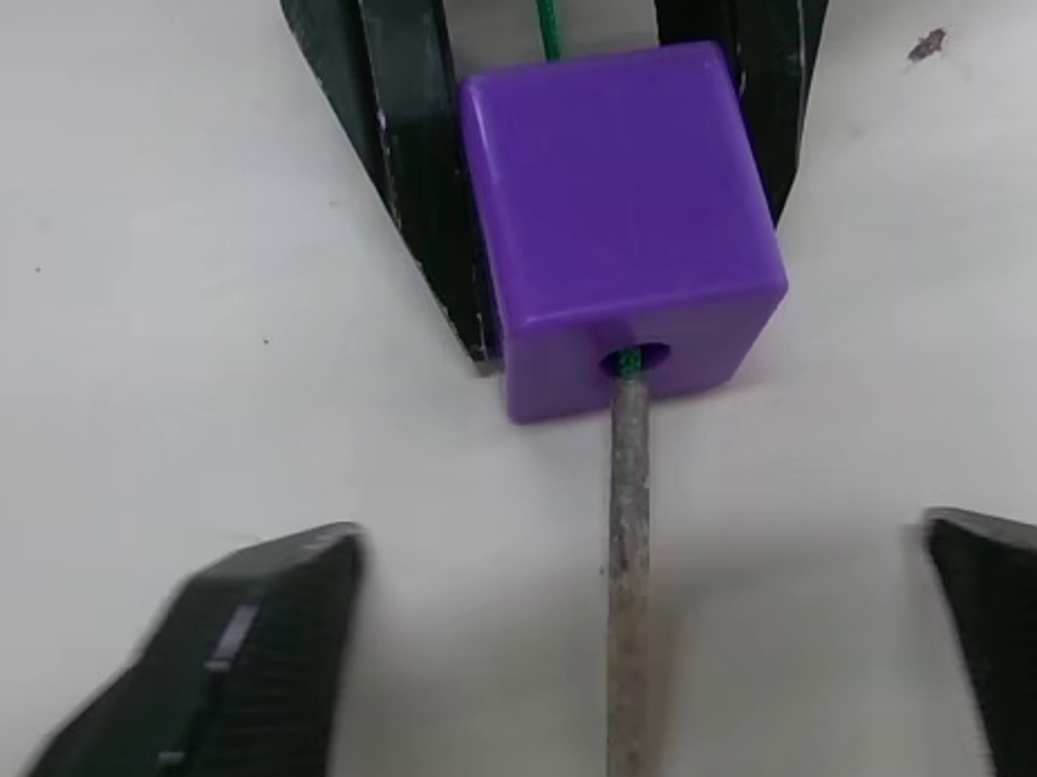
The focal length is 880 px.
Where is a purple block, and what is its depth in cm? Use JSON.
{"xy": [630, 236], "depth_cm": 8.5}
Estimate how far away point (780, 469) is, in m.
0.104
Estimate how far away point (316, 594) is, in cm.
8.4
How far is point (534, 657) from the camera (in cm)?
9.7
